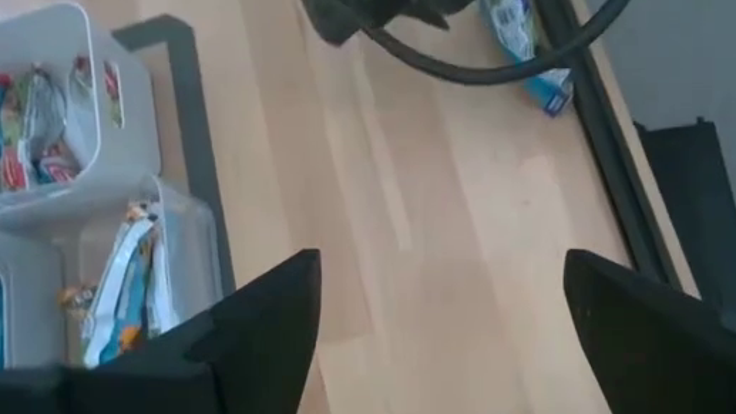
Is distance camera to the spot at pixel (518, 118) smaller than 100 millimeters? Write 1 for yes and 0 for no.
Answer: 0
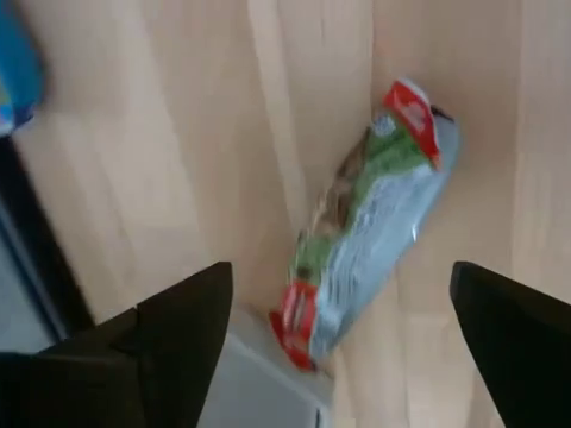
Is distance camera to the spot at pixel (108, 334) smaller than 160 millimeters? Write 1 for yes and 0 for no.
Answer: 1
